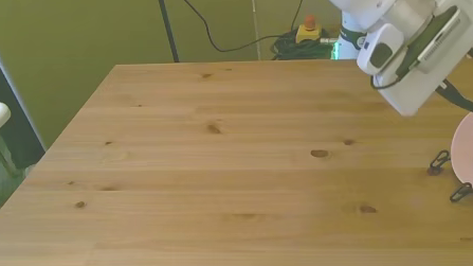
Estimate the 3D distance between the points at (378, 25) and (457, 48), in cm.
11.3
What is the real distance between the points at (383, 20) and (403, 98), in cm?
11.0
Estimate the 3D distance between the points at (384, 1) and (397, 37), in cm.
4.8
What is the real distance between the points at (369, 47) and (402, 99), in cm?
8.3
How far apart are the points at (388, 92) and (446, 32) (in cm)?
10.8
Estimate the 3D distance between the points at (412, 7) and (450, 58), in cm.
9.3
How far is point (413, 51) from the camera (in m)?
0.55
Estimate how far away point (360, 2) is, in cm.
52.2
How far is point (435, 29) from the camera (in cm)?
54.8
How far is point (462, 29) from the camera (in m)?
0.55
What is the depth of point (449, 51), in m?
0.55
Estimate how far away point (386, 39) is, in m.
0.53
